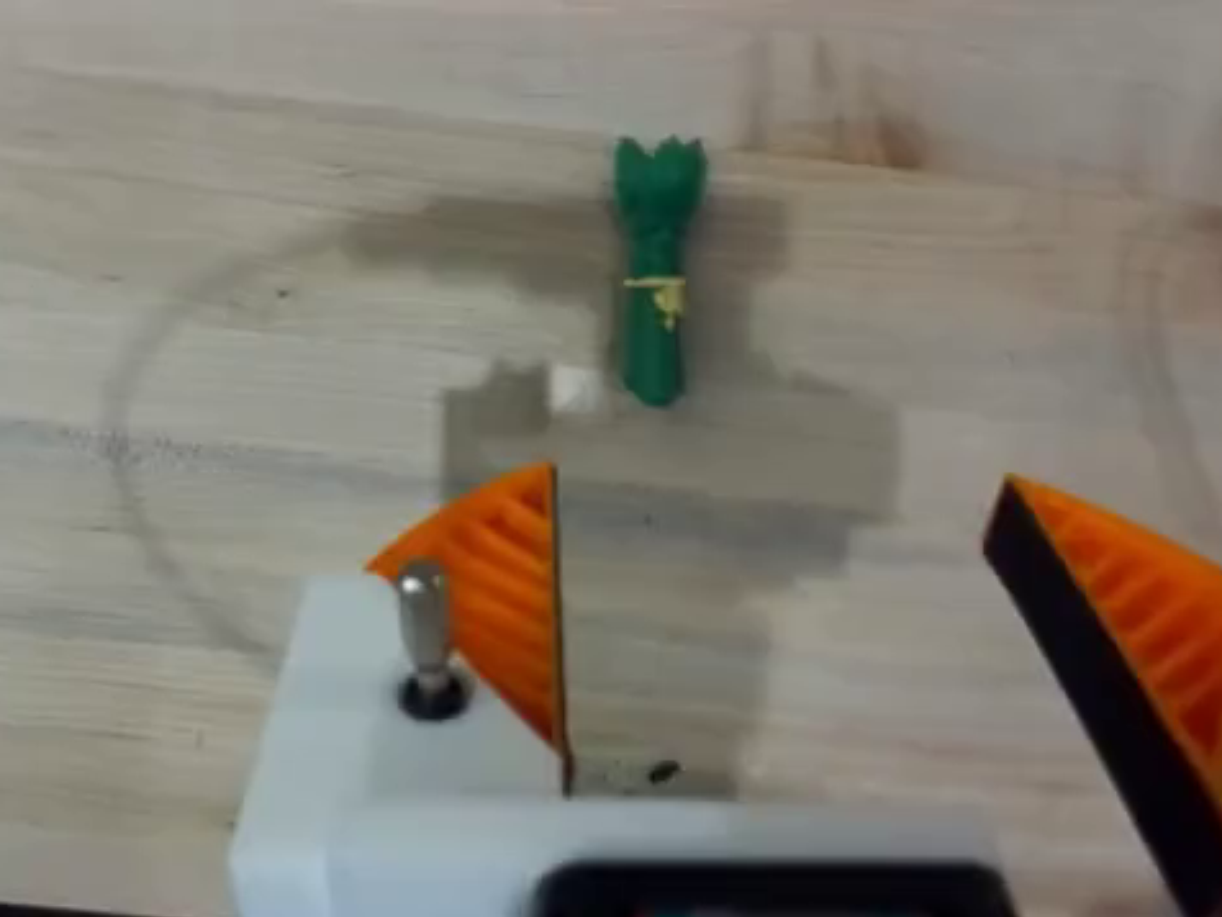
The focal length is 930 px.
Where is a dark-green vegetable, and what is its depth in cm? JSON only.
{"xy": [653, 268], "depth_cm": 35.8}
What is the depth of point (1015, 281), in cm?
37.8
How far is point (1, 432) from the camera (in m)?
0.386
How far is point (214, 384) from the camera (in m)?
0.383
